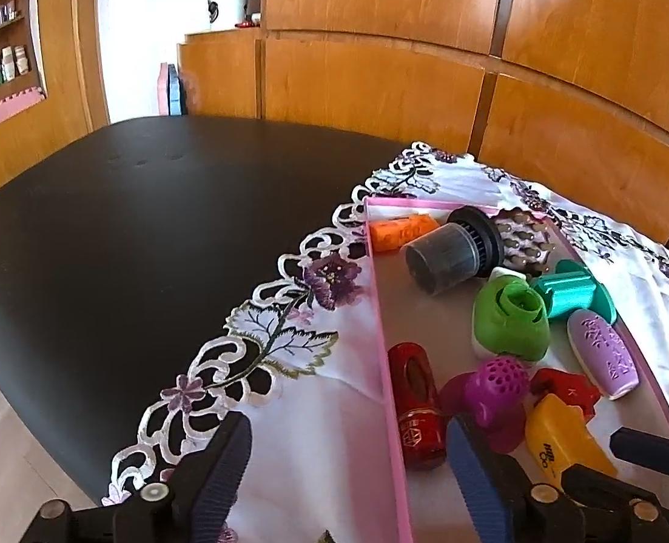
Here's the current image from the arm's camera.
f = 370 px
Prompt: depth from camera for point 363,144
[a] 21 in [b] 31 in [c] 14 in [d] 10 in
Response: [a] 21 in

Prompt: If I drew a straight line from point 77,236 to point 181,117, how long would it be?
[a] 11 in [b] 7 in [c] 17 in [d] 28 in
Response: [c] 17 in

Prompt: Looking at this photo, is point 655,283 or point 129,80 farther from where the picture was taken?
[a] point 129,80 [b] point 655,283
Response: [a] point 129,80

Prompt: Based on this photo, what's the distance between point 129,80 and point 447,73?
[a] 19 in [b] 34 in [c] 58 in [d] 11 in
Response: [c] 58 in

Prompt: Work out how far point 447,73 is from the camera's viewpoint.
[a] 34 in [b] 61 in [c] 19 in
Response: [c] 19 in

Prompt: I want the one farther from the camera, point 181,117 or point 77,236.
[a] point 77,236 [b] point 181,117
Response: [b] point 181,117

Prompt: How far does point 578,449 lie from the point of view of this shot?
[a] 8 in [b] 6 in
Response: [b] 6 in

